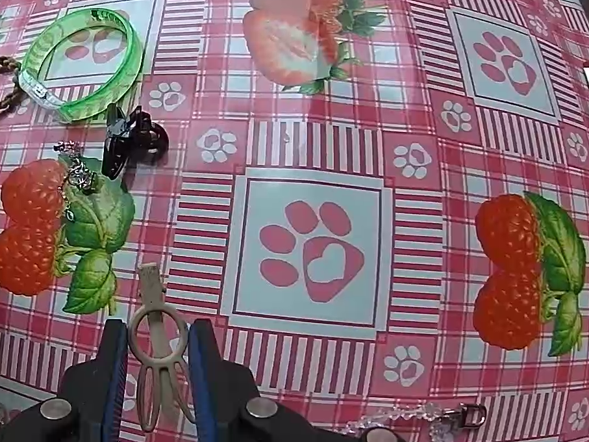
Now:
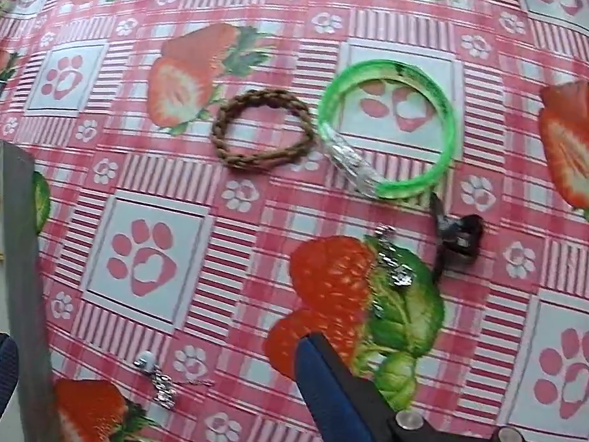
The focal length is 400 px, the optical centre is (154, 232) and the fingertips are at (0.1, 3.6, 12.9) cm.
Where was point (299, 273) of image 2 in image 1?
[8, 197]
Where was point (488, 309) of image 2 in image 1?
[183, 196]
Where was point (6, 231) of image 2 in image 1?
out of view
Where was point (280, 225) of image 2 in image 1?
out of view
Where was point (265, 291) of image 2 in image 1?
out of view
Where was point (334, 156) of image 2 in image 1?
[29, 96]
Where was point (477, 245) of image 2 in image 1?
[160, 139]
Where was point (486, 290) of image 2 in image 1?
[179, 179]
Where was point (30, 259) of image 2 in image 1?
out of view
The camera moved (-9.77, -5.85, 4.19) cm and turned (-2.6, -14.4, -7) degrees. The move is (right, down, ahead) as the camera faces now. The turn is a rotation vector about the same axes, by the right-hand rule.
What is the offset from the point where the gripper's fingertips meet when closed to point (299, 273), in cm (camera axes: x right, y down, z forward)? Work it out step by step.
In image 1: (8, 197)
Lens distortion: too large to triangulate
Estimated depth ~ 19.4 cm
Right of the camera ~ 7.4 cm
Down from the camera ~ 2.1 cm
From the fingertips = (right, down, depth) - fingertips = (7.4, 2.1, 19.4) - (0.1, 3.6, 12.9) = (7.3, -1.5, 6.5) cm
Would closing now pinch that exact spot? no
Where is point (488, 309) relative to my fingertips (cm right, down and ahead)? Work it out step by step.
In image 1: (183, 196)
Lens distortion: too large to triangulate
Estimated depth ~ 14.0 cm
Right of the camera ~ 16.1 cm
Down from the camera ~ 3.7 cm
From the fingertips = (right, down, depth) - fingertips = (16.1, 3.7, 14.0) - (0.1, 3.6, 12.9) = (16.0, 0.1, 1.1) cm
Would closing now pinch that exact spot? no
